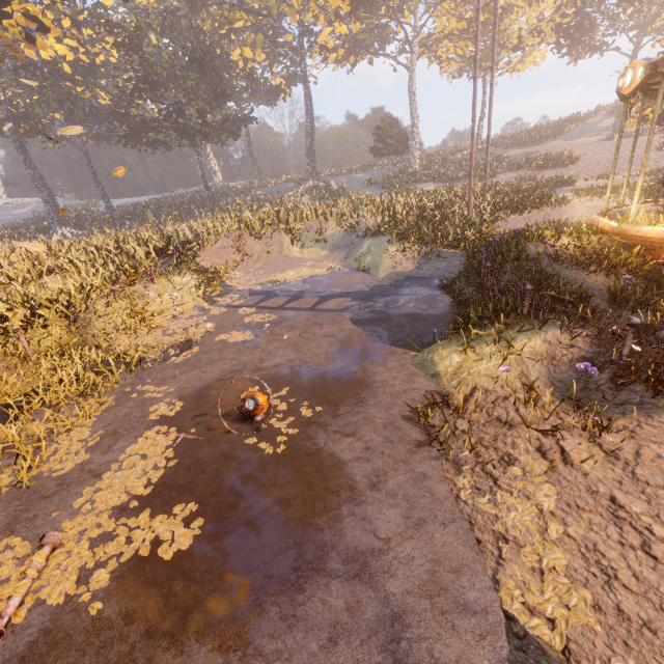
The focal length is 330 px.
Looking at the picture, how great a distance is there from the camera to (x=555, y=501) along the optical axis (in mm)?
3775

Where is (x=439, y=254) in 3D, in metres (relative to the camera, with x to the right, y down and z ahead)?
(4.41, -3.18, 13.64)

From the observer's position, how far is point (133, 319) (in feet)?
37.0

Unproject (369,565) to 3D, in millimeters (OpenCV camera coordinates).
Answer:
(403, 2487, 3529)

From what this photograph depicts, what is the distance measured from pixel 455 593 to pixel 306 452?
2596mm

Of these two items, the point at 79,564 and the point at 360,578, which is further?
the point at 79,564

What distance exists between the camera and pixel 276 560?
3.70 metres

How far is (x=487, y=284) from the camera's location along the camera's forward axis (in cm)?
867

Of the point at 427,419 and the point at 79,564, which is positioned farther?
the point at 427,419

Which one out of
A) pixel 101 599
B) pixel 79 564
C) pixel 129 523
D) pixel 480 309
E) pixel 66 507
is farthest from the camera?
pixel 480 309

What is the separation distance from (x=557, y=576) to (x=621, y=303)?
5382mm

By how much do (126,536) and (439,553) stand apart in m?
3.81

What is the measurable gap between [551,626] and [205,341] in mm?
9101

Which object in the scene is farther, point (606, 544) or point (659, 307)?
point (659, 307)

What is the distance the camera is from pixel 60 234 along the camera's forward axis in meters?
37.3

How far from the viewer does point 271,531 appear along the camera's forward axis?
402 cm

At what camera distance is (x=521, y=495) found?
390cm

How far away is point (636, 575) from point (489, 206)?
1596 cm

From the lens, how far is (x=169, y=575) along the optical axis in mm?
3688

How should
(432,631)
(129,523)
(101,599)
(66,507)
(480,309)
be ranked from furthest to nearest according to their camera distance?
1. (480,309)
2. (66,507)
3. (129,523)
4. (101,599)
5. (432,631)

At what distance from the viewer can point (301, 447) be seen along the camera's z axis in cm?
527

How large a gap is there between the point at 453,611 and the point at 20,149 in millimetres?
50875

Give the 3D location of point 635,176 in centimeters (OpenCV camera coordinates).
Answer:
(2011, -1028, 2200)
